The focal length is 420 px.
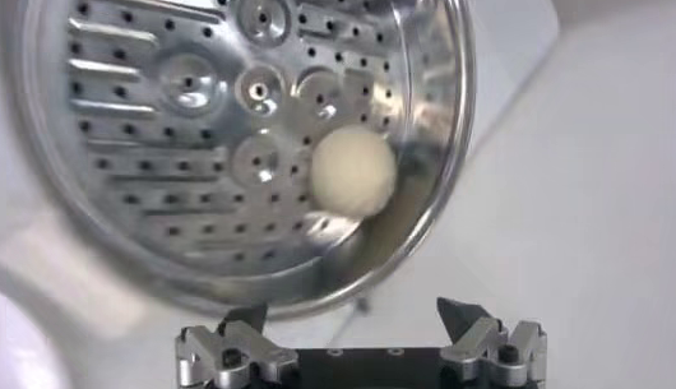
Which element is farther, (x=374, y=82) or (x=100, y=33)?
(x=374, y=82)

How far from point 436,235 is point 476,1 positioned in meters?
0.34

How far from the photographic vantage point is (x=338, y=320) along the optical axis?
54.9 cm

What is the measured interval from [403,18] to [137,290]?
295 mm

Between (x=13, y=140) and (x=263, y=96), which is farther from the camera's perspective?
(x=13, y=140)

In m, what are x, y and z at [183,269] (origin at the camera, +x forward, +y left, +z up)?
(0.300, 0.112, -0.054)

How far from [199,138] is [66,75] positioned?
0.09 meters

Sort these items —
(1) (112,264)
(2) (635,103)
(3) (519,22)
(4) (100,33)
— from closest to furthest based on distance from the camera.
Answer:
(1) (112,264) < (4) (100,33) < (2) (635,103) < (3) (519,22)

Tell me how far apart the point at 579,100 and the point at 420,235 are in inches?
16.37

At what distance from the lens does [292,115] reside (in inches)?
13.13

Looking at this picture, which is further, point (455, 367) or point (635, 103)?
point (635, 103)

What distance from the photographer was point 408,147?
369 millimetres

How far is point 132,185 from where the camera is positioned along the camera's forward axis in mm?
281

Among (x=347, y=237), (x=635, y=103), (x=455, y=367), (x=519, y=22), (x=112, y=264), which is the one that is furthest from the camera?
(x=519, y=22)

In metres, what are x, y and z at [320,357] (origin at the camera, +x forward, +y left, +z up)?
(0.157, 0.007, -0.062)

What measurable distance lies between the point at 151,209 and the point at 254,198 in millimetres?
75

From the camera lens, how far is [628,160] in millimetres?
483

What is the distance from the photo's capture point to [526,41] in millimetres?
678

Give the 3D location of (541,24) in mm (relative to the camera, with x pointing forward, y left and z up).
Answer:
(691, -330, 274)

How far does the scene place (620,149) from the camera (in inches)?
19.51

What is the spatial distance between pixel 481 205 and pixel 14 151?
516mm

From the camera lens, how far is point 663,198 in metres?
0.45

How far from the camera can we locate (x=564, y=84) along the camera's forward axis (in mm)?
630
